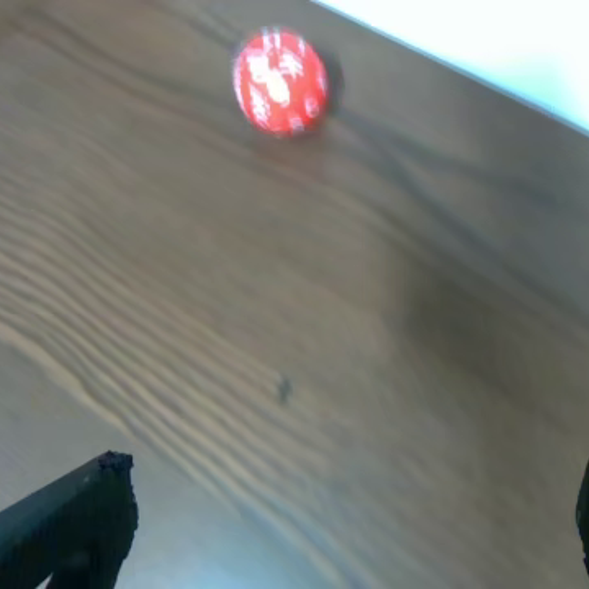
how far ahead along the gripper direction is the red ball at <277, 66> Approx. 32.6 cm.
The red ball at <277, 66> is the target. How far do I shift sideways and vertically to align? It needs 5.0 cm left and 5.4 cm up.
